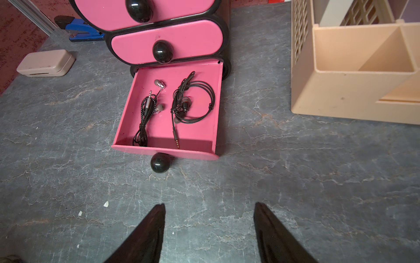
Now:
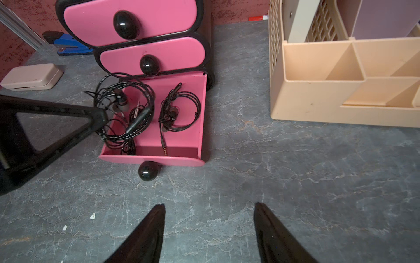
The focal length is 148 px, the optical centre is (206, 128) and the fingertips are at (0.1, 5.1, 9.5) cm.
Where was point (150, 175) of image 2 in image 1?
[162, 167]
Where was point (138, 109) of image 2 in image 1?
[150, 98]
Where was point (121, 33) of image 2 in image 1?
[134, 15]
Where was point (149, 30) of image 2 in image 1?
[164, 12]
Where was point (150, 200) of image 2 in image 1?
[161, 192]
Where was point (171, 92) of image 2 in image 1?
[184, 82]
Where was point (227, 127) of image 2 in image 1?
[243, 121]
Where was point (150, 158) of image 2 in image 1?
[162, 150]
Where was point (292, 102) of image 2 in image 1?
[319, 96]
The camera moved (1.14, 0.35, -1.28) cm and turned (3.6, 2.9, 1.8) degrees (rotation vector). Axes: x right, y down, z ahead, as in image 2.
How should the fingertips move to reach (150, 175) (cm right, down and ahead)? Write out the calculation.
Same point in image 1: (162, 167)
Lens distortion: small
Without the rotation = (162, 167) rotated by (-3.6, -2.9, -1.8) degrees = (154, 179)
Parallax in x = 154 − 150 = 4 px, too small to triangulate
Depth ≈ 22.6 cm
Right of the camera ≈ -8.7 cm
Down from the camera ≈ 6.7 cm
Offset = (right, down, depth) − fingertips = (-8.7, 6.7, 22.6) − (0.1, 5.1, 9.5) = (-8.8, 1.6, 13.1) cm
Between the fingers? no
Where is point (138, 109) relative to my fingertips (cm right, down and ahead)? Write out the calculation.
Same point in image 1: (150, 98)
Lens distortion: small
Without the rotation = (150, 98) rotated by (-3.6, -2.9, -1.8) degrees = (141, 109)
Parallax in x = 141 − 138 = 3 px, too small to triangulate
Depth ≈ 28.2 cm
Right of the camera ≈ -13.1 cm
Down from the camera ≈ -3.5 cm
Offset = (right, down, depth) − fingertips = (-13.1, -3.5, 28.2) − (0.1, 5.1, 9.5) = (-13.2, -8.6, 18.7) cm
Between the fingers? no
